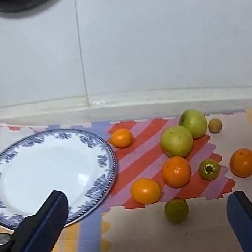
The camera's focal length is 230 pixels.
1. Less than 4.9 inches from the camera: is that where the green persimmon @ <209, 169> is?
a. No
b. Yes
a.
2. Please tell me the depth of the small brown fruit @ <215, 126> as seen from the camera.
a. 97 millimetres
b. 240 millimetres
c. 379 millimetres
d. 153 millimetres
c.
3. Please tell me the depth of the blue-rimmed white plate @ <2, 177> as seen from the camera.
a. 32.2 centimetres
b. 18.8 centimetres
a.
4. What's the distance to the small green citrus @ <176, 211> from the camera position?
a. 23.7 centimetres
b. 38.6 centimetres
a.
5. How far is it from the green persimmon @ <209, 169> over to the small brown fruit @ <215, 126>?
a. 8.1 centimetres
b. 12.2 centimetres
b.
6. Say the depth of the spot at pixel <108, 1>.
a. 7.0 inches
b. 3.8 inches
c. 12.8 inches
c.
